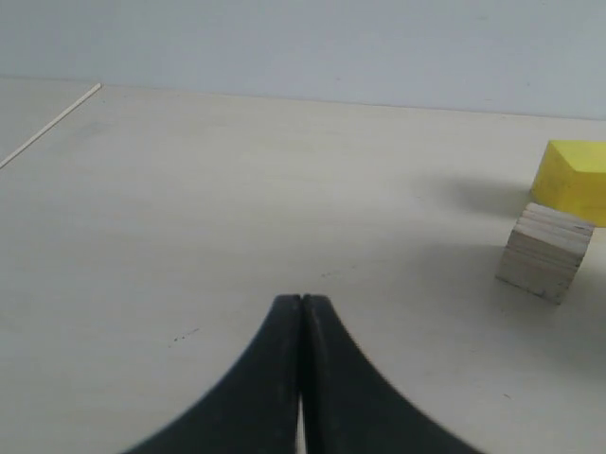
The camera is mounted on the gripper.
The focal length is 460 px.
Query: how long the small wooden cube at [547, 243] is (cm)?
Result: ~6.8 cm
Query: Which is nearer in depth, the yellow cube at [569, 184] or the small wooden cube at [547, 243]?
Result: the small wooden cube
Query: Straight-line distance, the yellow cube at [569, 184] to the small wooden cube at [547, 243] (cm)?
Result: ~10.5 cm
